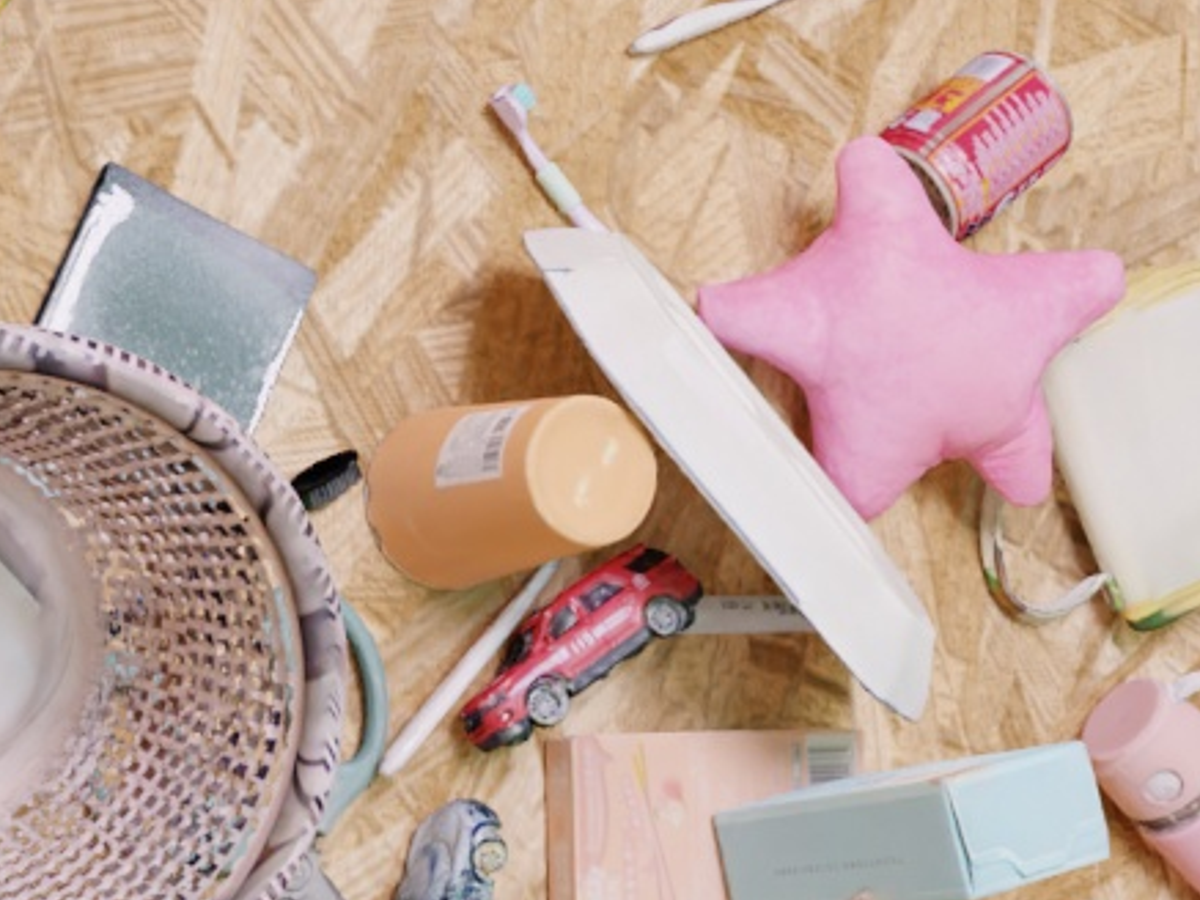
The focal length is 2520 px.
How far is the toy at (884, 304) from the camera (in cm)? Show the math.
Opposite edges: (696, 301), (1055, 477)
Physical size ~ 18.3 cm
Apparent size = sqrt((1055 - 696)**2 + (477 - 301)**2) = 400 px
Distance from the camera = focal length * physical size / apparent size = 2520 * 18.3 / 400 = 115.3 cm
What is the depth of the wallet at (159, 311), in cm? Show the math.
Opposite edges: (68, 242), (289, 350)
Physical size ~ 9.7 cm
Apparent size = sqrt((289 - 68)**2 + (350 - 242)**2) = 246 px
Distance from the camera = focal length * physical size / apparent size = 2520 * 9.7 / 246 = 99.4 cm
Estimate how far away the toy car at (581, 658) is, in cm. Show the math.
Opposite edges: (461, 729), (685, 566)
Physical size ~ 11.7 cm
Apparent size = sqrt((685 - 461)**2 + (729 - 566)**2) = 277 px
Distance from the camera = focal length * physical size / apparent size = 2520 * 11.7 / 277 = 106.4 cm
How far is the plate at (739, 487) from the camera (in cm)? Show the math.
Opposite edges: (543, 227), (931, 692)
Physical size ~ 25.7 cm
Apparent size = sqrt((931 - 543)**2 + (692 - 227)**2) = 606 px
Distance from the camera = focal length * physical size / apparent size = 2520 * 25.7 / 606 = 106.9 cm
